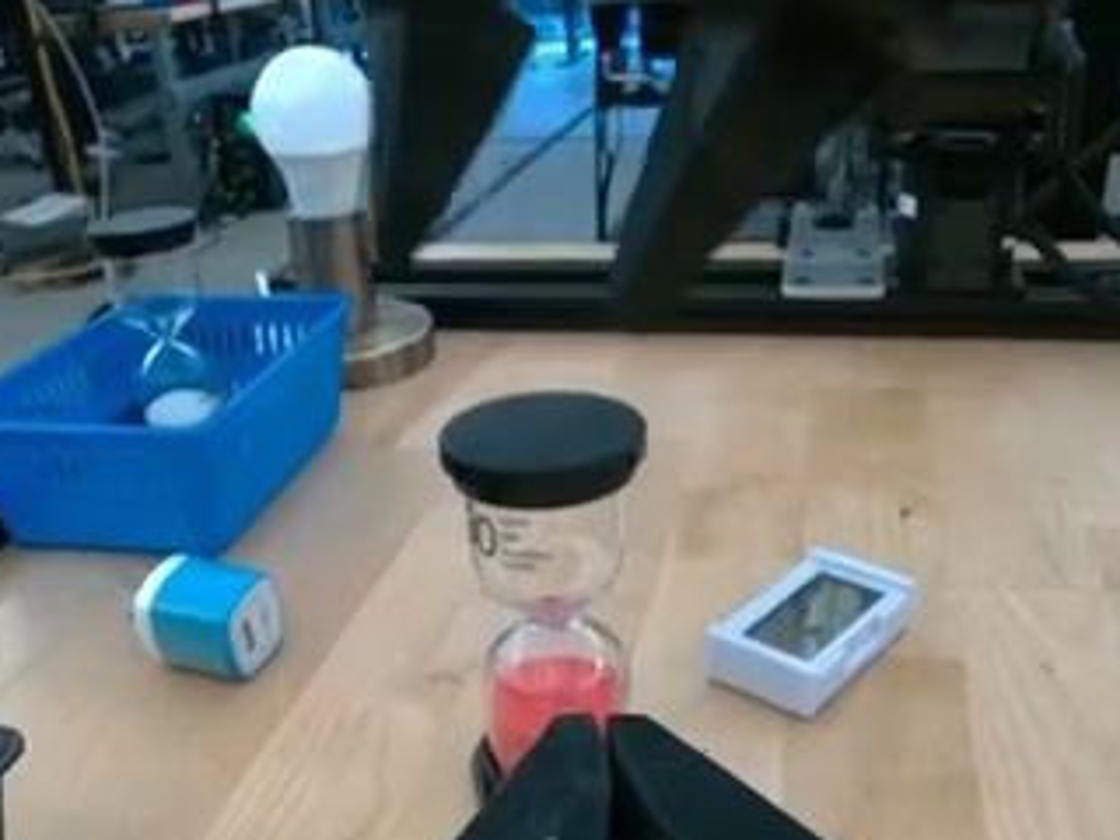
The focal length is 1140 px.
If this picture were rotated 180 degrees, would the teal plug at (x=208, y=617) end up to the right or left of the red-sand hourglass at (x=551, y=596)? -> right
Splitting the picture with one vertical line so the teal plug at (x=208, y=617) and the red-sand hourglass at (x=551, y=596) land on different sides, which side gets the teal plug at (x=208, y=617): left or right? -> left
